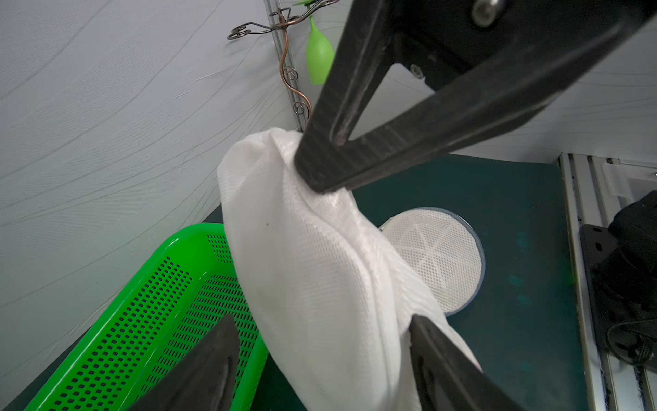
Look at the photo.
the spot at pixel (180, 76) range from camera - 0.51 m
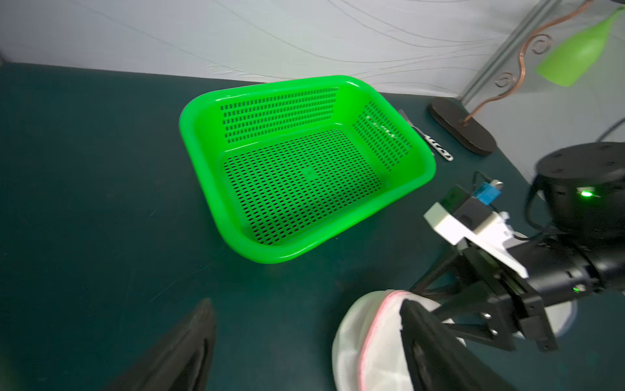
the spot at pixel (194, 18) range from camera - 0.41 m
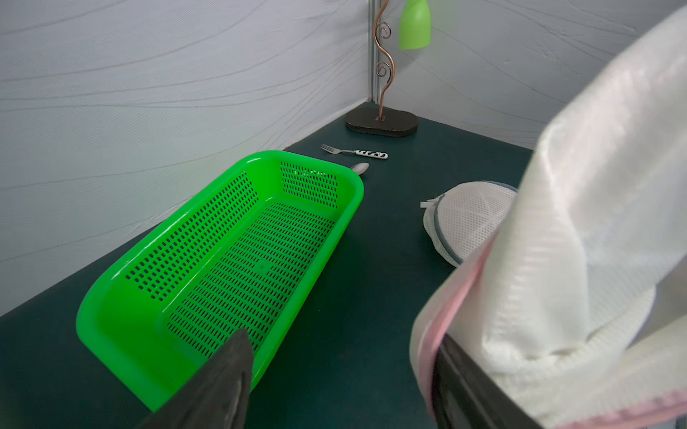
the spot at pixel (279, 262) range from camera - 0.42 m
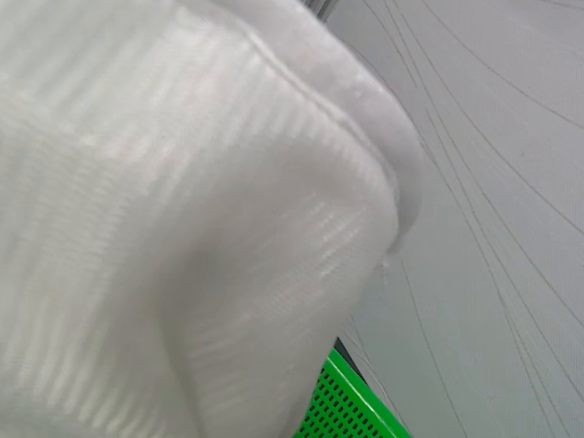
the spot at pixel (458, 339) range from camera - 0.60 m
